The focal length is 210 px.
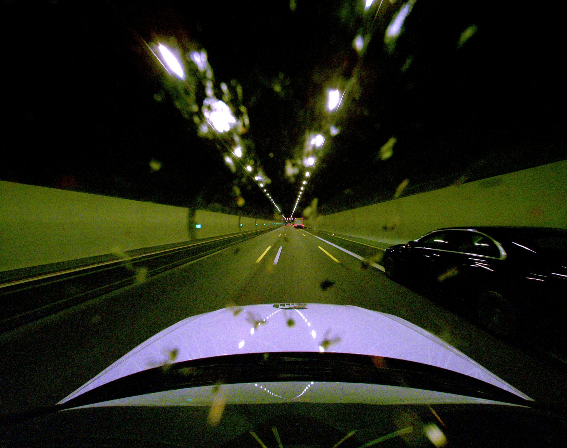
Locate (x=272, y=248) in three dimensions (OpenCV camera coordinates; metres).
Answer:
(-0.93, 1.55, 12.90)

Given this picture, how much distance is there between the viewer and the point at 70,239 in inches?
365

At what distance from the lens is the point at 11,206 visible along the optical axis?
7.34 m

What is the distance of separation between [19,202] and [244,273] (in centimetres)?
855

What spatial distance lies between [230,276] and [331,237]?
1749 cm

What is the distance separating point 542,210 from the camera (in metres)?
6.03

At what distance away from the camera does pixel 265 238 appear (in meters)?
22.8

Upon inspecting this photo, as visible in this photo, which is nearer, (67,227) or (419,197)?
(67,227)

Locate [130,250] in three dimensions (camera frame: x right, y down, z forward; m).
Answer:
(-9.19, 1.60, 12.39)

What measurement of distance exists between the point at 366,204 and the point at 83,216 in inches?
744

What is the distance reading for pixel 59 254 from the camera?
8.70 meters

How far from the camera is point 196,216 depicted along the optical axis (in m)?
22.1

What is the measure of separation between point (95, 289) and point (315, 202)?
3785 cm

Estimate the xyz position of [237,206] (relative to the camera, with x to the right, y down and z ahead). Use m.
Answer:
(-8.29, -2.73, 35.20)

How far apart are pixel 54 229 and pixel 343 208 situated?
968 inches

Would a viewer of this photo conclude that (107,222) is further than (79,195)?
Yes

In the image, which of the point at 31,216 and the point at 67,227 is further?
the point at 67,227

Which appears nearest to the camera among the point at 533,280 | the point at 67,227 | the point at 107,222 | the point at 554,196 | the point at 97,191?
the point at 533,280

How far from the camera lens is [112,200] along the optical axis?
11.4m

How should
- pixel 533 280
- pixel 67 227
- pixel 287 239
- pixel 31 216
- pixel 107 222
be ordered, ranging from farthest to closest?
pixel 287 239
pixel 107 222
pixel 67 227
pixel 31 216
pixel 533 280

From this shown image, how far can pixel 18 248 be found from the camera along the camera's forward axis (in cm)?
747

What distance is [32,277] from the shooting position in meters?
6.62

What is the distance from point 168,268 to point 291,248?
6948 mm
